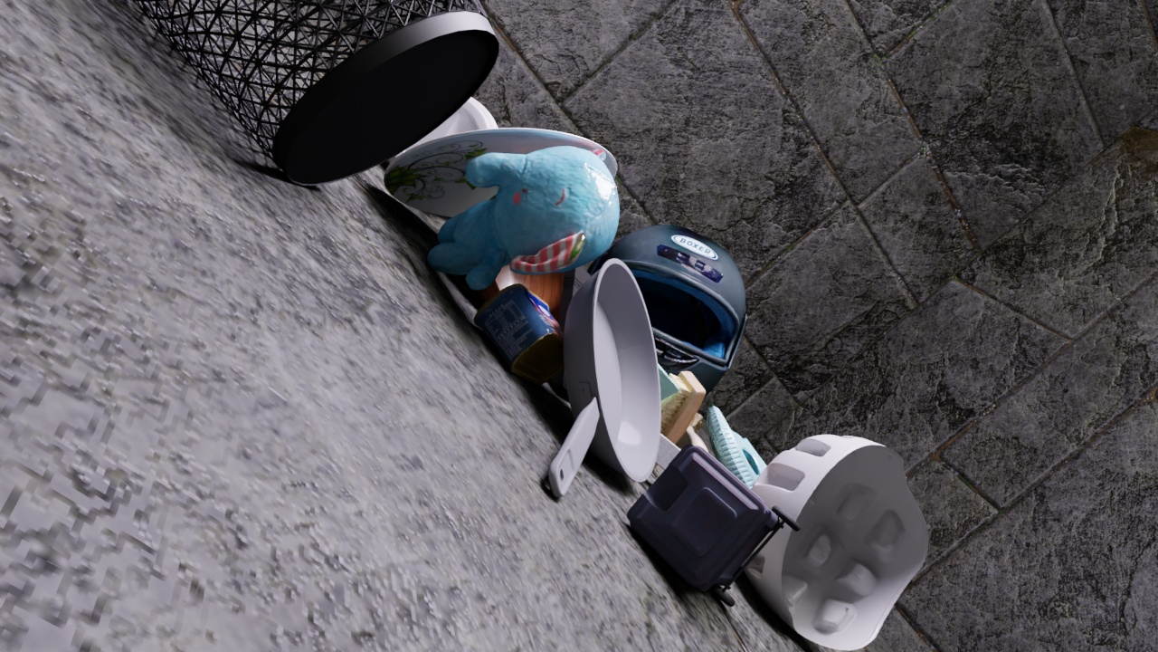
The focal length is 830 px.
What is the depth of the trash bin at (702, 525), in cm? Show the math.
Opposite edges: (627, 513), (733, 604)
Physical size across the line of sight ≈ 11.5 cm
Size in pixels = √((733 - 627)² + (604 - 513)²) = 140 px
Depth = focal length · physical size / size in pixels = 830 · 11.5 / 140 = 68.2 cm
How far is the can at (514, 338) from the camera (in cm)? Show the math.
Opposite edges: (496, 295), (557, 374)
Physical size across the line of sight ≈ 8.7 cm
Size in pixels = √((557 - 496)² + (374 - 295)²) = 100 px
Depth = focal length · physical size / size in pixels = 830 · 8.7 / 100 = 72.2 cm
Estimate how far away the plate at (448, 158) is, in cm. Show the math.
Opposite edges: (388, 191), (593, 141)
Physical size across the line of sight ≈ 21.0 cm
Size in pixels = √((593 - 388)² + (191 - 141)²) = 211 px
Depth = focal length · physical size / size in pixels = 830 · 21.0 / 211 = 82.6 cm
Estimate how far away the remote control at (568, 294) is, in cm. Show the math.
Opposite edges: (580, 266), (559, 398)
Physical size across the line of sight ≈ 13.6 cm
Size in pixels = √((580 - 559)² + (398 - 266)²) = 134 px
Depth = focal length · physical size / size in pixels = 830 · 13.6 / 134 = 84.2 cm
